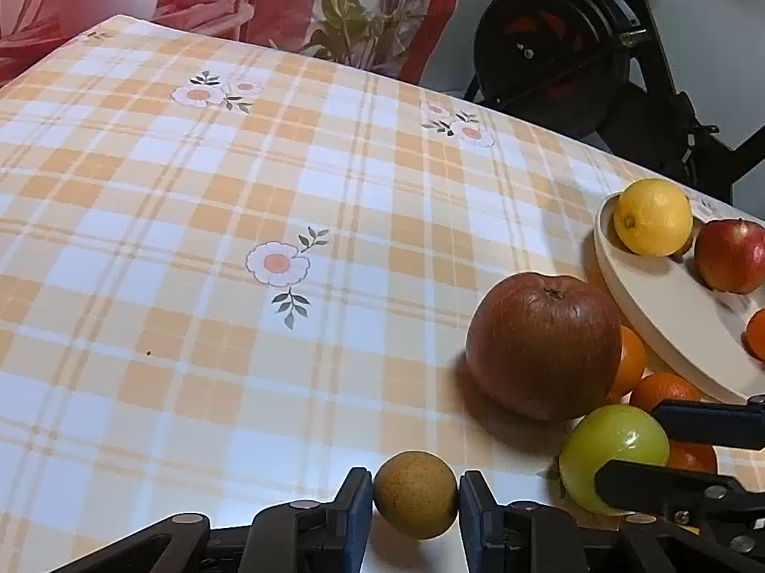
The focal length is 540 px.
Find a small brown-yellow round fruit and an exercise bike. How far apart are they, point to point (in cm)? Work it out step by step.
Small brown-yellow round fruit: pixel (417, 495), depth: about 14.9 cm
Exercise bike: pixel (638, 51), depth: about 107.7 cm
Offset across the image: about 96.9 cm
Depth offset = 107.7 - 14.9 = 92.8 cm
Straight-line distance = sqrt(offset across the image^2 + depth offset^2) = sqrt(96.9^2 + 92.8^2) = 134.2 cm
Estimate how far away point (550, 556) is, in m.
0.084
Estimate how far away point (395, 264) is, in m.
0.276
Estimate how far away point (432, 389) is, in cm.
23.5
